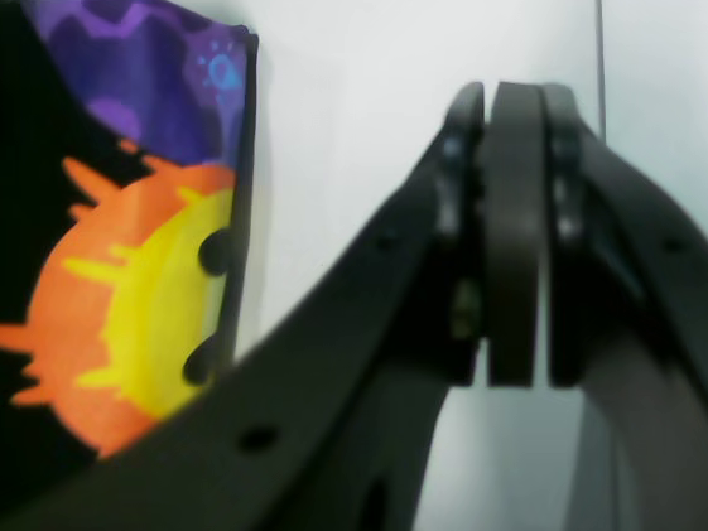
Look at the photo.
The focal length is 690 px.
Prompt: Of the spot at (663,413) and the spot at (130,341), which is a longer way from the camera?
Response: The spot at (130,341)

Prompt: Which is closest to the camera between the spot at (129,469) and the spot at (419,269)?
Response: The spot at (129,469)

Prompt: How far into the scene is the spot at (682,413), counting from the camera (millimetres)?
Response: 66 millimeters

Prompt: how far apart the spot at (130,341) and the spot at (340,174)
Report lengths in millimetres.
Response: 80 millimeters

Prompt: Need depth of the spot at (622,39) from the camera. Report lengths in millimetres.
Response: 169 millimeters

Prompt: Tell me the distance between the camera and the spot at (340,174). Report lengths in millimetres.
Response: 220 millimeters

